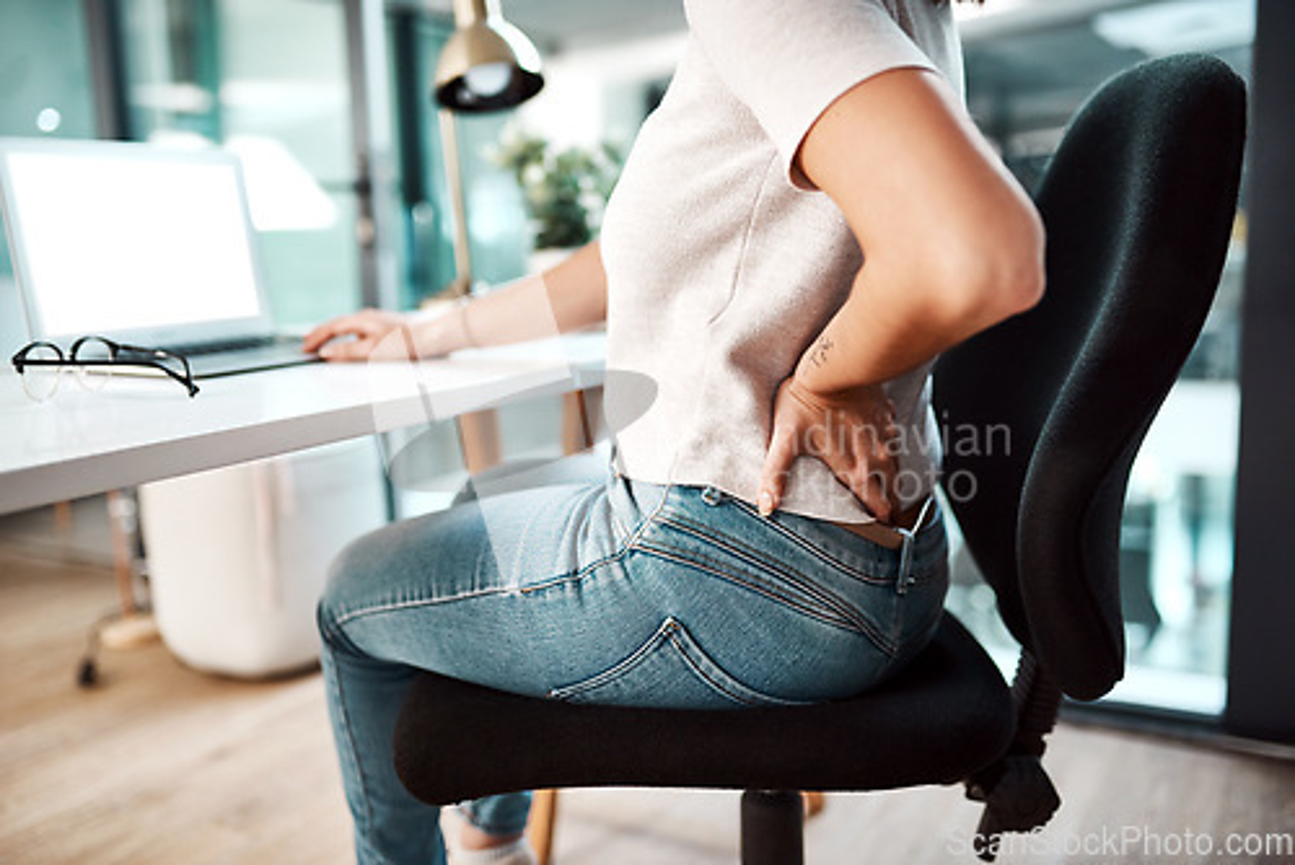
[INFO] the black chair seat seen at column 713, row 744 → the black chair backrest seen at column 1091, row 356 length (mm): 366
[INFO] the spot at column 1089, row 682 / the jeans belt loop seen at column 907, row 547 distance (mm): 167
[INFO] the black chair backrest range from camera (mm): 930
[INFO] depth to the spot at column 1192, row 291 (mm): 923
